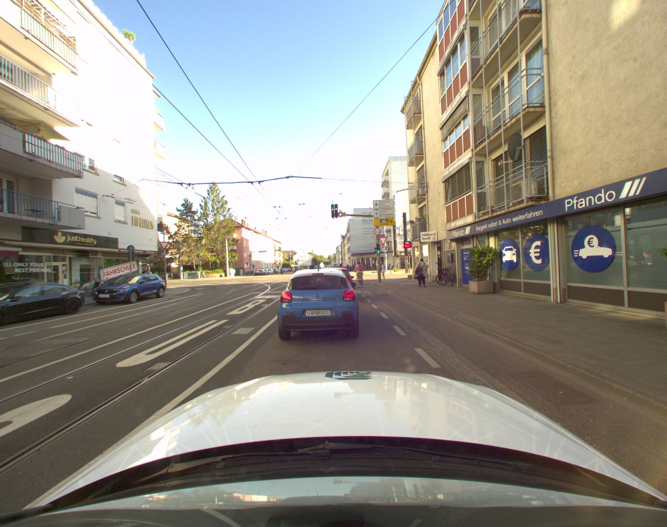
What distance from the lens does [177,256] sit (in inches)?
2742

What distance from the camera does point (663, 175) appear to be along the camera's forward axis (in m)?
4.90

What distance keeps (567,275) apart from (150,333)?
36.7 ft

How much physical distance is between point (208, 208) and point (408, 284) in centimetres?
5223

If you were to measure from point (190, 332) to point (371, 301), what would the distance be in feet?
23.5

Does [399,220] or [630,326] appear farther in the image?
[399,220]

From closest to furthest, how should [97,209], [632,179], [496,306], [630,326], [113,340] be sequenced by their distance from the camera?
[630,326], [632,179], [113,340], [496,306], [97,209]

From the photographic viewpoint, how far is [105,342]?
6.46 metres

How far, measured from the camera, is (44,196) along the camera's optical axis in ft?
52.2

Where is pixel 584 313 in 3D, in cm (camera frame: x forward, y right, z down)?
(631, 582, 114)

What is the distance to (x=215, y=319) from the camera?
8827 mm

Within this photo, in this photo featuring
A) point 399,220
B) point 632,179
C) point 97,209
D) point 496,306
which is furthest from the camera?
point 399,220

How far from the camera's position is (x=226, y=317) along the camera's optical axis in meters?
9.05

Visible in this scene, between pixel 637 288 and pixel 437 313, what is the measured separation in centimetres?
439

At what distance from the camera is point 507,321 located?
20.5 feet

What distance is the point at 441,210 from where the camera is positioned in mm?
16435

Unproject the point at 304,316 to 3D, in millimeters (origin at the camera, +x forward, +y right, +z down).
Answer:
(5666, -563, 1036)

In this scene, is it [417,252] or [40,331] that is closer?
[40,331]

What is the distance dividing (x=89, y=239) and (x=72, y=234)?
1.25 m

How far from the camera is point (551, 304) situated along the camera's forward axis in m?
7.71

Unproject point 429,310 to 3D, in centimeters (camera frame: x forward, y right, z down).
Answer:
(899, 312, 150)

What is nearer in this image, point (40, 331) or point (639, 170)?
point (639, 170)

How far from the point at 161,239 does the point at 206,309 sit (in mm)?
19493
